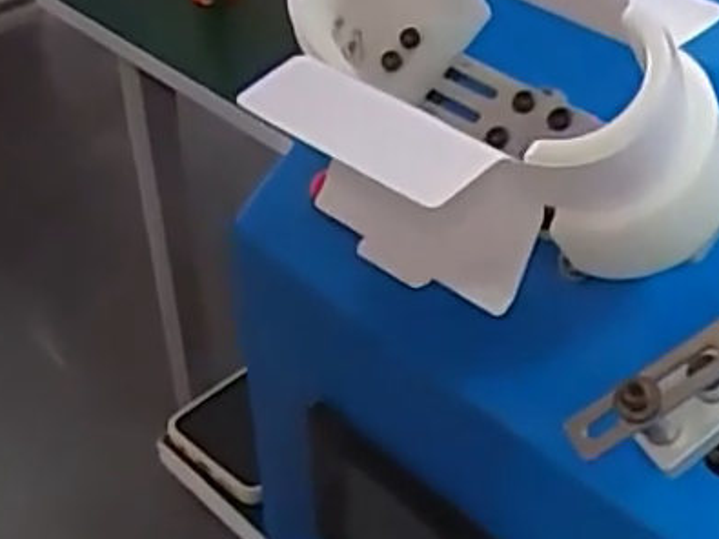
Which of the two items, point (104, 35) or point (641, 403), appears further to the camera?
point (104, 35)

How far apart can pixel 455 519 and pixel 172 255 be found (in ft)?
3.124

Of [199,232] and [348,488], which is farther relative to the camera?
[199,232]

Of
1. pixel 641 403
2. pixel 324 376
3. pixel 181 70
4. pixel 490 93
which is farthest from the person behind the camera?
pixel 181 70

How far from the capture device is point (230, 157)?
1190mm

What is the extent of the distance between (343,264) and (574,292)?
0.089 m

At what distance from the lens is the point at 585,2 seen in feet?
0.966

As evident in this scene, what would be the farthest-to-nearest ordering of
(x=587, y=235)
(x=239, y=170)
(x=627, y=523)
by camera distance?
(x=239, y=170) > (x=627, y=523) > (x=587, y=235)

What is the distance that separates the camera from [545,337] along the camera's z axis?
36.1cm

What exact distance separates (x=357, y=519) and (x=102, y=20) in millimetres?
721

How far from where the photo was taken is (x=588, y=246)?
306 millimetres

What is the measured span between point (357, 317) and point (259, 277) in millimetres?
75

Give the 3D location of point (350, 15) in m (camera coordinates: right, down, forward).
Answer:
(-0.003, -0.083, 0.357)

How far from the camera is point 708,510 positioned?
32.0cm

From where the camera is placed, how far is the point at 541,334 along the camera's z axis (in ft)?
1.189

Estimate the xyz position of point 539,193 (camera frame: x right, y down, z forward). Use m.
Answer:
(0.049, -0.020, 0.295)

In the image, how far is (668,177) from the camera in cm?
27.9

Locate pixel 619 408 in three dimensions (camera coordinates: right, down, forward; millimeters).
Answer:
(63, 34, 268)

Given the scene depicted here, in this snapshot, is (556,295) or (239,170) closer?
(556,295)

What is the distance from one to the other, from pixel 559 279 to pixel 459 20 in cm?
9.3

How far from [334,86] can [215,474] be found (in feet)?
1.145

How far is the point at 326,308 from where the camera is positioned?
0.409 meters

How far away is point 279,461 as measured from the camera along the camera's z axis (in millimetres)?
528
